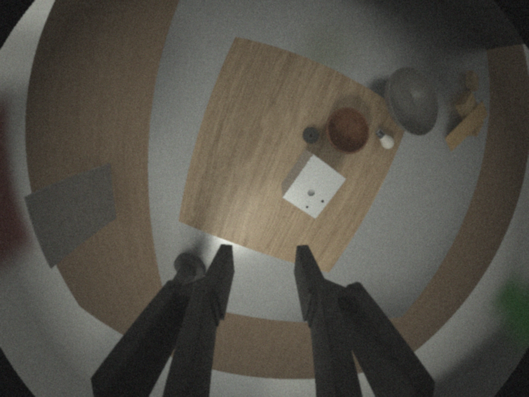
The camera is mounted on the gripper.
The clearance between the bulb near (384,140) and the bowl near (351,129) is 3 cm.
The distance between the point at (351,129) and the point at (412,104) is 18 cm.
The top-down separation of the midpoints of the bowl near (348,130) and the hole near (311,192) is 12 cm.
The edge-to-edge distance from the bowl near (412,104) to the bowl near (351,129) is 5 cm.
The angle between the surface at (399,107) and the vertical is 90°.
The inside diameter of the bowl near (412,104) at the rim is 14 cm.
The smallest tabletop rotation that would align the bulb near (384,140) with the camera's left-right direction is 37°.
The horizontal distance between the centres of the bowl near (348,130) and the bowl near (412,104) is 16 cm.
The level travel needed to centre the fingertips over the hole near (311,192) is 7 cm.
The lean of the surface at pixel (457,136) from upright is 71°.
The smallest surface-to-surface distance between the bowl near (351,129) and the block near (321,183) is 3 cm.
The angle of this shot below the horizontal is 69°.
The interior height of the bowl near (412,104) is 5 cm.
